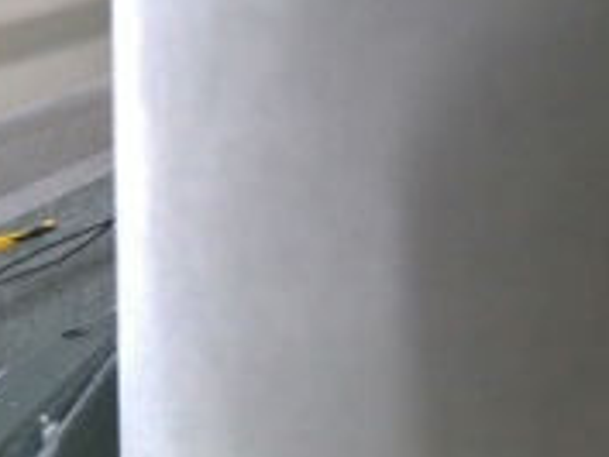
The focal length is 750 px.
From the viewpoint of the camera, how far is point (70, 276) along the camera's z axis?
1508mm

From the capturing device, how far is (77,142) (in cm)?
189.2

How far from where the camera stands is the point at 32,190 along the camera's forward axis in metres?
1.738

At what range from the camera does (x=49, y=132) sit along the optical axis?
190.1cm

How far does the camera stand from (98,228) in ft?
5.335

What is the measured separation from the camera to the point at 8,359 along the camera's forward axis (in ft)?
4.393

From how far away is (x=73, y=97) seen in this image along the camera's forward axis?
1.995 meters
